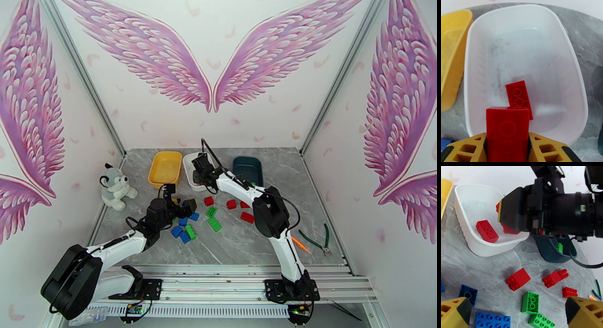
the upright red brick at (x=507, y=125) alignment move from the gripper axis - Left by 0.1 in, then up by 1.0 in.
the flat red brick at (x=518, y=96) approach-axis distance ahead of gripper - 3.4 in.
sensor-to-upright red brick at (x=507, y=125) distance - 2.8 in.
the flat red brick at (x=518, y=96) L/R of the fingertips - Right.
